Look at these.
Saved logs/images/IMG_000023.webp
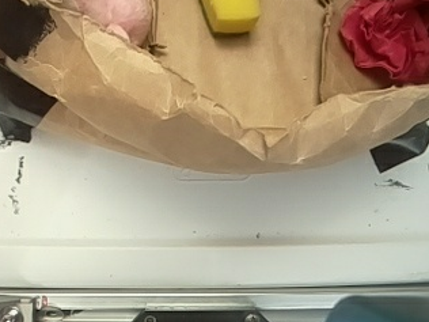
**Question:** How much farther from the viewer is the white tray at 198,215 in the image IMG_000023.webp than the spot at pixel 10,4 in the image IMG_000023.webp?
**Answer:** 12.3 cm

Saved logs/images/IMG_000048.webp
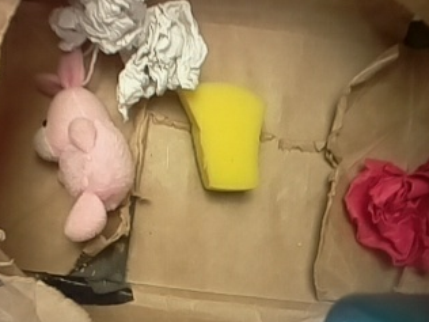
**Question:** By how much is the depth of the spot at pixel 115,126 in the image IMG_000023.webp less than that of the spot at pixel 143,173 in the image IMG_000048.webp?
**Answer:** 6.7 cm

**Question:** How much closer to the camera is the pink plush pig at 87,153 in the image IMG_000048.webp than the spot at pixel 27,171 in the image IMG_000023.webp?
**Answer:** 6.4 cm

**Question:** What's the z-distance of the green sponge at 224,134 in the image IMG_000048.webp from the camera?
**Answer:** 22.1 cm

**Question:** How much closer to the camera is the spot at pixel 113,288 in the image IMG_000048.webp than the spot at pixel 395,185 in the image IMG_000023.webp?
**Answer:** 6.9 cm

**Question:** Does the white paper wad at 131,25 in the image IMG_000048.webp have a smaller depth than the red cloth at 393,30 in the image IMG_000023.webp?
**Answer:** Yes

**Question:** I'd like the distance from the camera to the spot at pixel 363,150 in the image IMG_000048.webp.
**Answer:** 25.5 cm

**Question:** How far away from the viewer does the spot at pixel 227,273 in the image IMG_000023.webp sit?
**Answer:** 26.8 cm

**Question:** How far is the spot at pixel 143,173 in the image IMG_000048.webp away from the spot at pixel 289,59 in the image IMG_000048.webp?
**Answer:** 10.3 cm

